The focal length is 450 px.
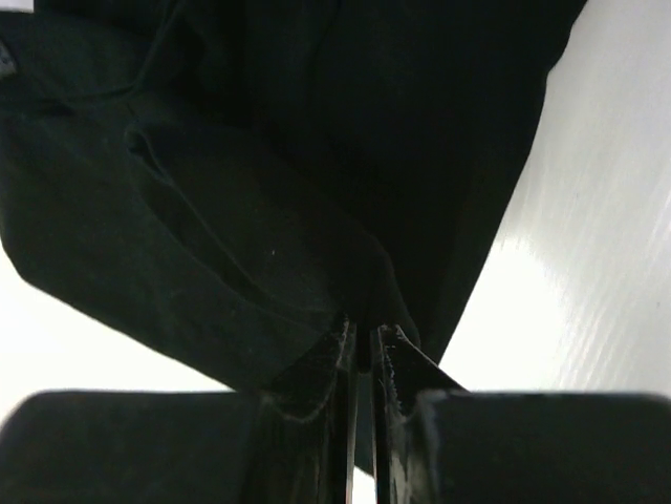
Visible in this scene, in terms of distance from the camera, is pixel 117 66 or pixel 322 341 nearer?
pixel 322 341

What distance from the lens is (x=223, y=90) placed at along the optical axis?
0.196 metres

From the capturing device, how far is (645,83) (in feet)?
0.491

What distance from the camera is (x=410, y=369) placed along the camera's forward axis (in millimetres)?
89

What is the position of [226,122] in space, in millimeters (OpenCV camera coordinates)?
(-46, -56, 199)

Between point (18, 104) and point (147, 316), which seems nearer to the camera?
point (18, 104)

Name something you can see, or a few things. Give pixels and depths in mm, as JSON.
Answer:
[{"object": "black fabric", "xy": [264, 158], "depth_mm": 193}]

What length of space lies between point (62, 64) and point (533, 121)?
7.70 inches

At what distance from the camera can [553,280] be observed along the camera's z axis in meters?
0.185

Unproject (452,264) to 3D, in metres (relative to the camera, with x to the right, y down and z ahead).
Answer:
(0.050, 0.005, 0.192)

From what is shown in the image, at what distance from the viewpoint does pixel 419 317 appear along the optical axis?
8.06 inches

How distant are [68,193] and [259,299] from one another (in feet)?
0.378

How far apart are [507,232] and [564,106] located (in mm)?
53

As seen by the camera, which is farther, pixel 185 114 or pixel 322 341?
pixel 185 114

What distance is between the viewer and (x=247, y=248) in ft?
0.592

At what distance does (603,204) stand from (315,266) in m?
0.113

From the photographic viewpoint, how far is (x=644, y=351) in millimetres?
179

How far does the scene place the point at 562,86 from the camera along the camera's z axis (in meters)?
0.160
